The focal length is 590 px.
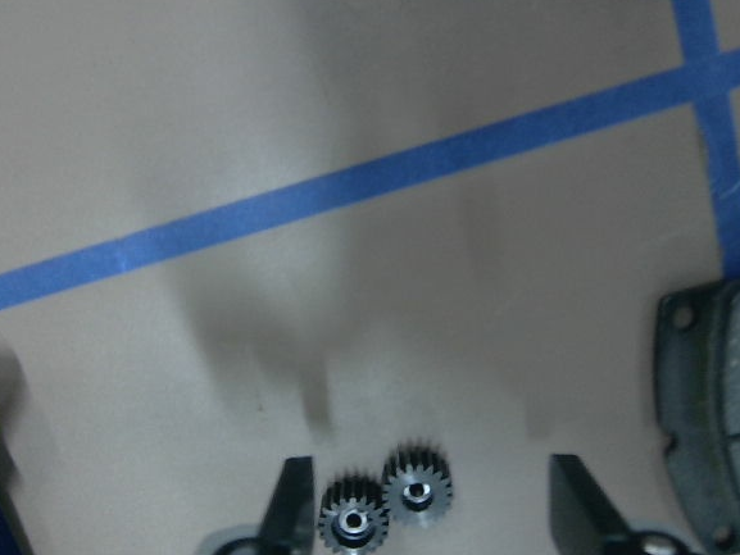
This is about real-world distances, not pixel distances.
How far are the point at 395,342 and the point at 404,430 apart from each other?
2.8cm

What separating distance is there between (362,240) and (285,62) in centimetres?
5.2

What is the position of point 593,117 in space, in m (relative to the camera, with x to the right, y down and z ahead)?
(0.061, -0.044, 0.161)

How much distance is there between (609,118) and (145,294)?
0.140 metres

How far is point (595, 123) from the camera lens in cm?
16.1

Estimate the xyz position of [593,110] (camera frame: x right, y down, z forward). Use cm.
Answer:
(6.1, -4.6, 16.0)

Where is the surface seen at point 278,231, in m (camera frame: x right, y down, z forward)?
(-0.026, -0.013, 0.169)

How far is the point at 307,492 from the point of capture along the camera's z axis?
0.137 meters

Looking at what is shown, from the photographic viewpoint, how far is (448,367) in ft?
0.579

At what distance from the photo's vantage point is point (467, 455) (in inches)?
7.19

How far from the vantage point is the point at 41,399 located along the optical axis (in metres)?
0.181

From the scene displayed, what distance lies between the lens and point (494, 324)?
6.83 inches

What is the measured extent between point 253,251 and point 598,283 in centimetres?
10.0

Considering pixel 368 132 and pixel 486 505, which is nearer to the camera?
pixel 368 132

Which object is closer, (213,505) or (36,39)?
(36,39)

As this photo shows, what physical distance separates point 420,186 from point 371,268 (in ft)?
0.089

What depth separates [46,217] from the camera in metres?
0.169

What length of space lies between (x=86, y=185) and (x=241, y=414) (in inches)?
3.13

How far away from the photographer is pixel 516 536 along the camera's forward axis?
0.188m

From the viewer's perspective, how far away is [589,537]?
12.0 centimetres

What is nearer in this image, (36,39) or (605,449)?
(36,39)
